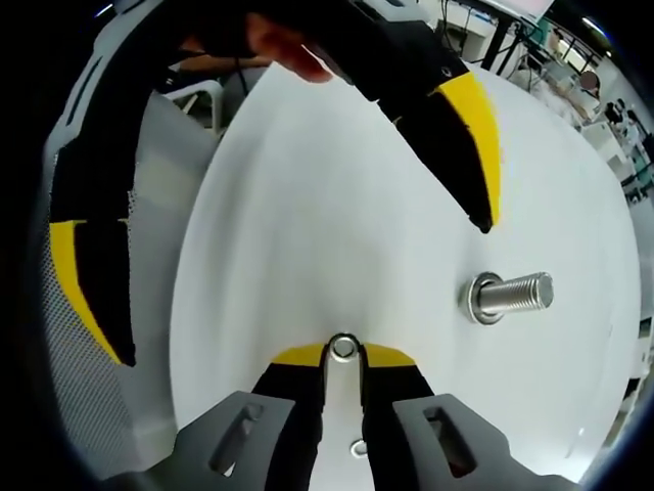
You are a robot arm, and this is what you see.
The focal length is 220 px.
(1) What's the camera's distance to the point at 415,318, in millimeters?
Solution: That's 127 millimeters.
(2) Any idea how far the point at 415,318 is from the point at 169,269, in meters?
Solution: Approximately 0.195 meters.
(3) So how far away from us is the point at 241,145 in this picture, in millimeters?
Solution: The camera is 169 millimeters from the point at 241,145.
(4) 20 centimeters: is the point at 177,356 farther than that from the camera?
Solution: no
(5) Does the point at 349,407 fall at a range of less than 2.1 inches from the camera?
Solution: no
